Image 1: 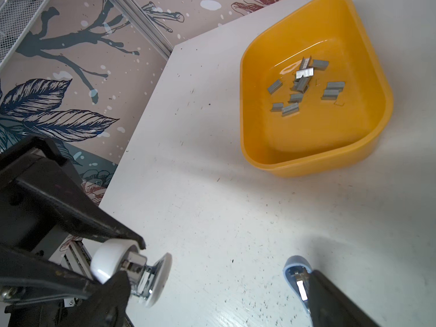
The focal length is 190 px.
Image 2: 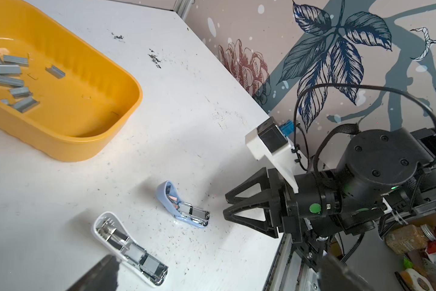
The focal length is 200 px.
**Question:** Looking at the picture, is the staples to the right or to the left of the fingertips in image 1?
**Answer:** Right

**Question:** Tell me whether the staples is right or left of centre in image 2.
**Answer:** Left

